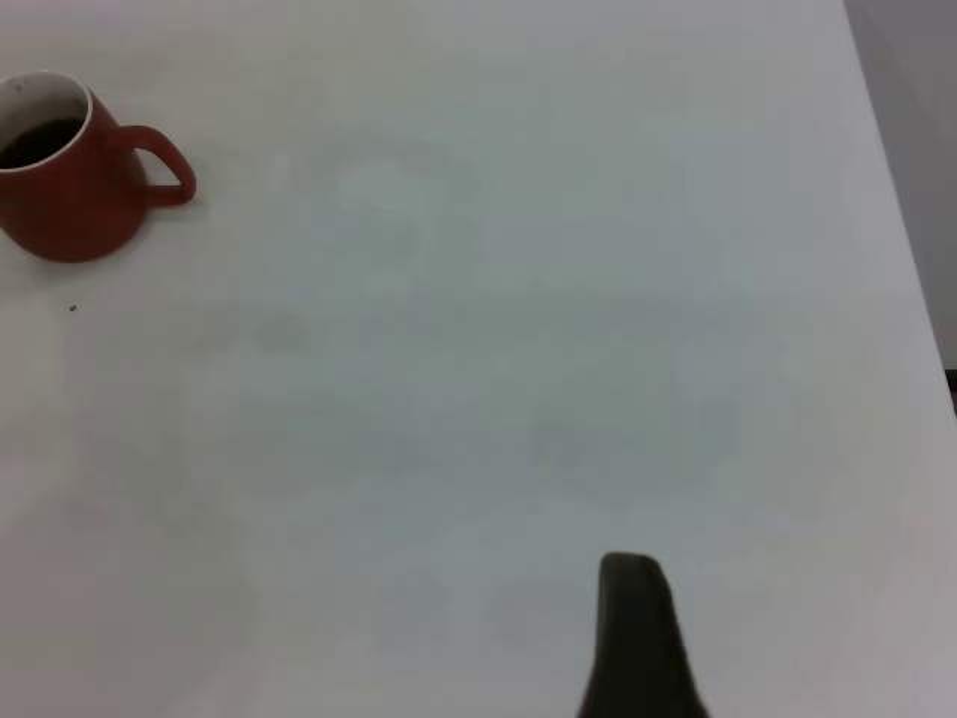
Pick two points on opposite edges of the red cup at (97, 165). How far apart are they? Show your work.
Real span: about 10.2 cm
Endpoints: (97, 99), (97, 258)
Span in the image = 258 - 99 = 159 px
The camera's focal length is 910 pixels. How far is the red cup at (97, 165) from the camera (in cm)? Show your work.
Distance from the camera = focal length * real span / span in the image = 910 * 10.2 / 159 = 58.4 cm
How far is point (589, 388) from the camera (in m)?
0.539
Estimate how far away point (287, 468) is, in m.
0.516
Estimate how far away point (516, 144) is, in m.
0.634
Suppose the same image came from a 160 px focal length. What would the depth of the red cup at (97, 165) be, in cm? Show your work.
Distance from the camera = focal length * real span / span in the image = 160 * 10.2 / 159 = 10.3 cm
